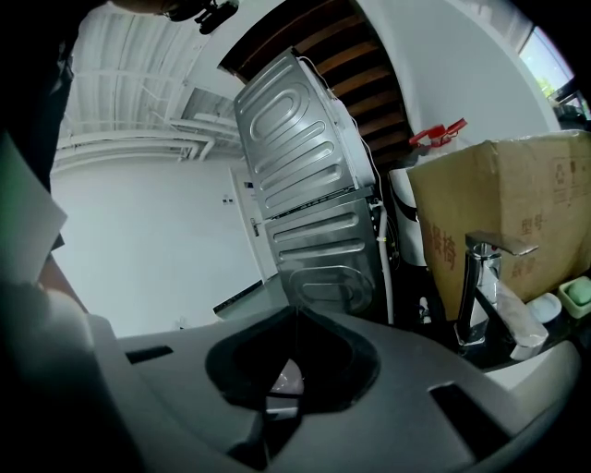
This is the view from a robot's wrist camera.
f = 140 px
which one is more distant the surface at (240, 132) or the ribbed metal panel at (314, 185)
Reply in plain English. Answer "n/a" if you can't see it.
The farther one is the surface at (240, 132).

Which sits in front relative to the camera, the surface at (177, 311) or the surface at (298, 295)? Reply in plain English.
the surface at (298, 295)

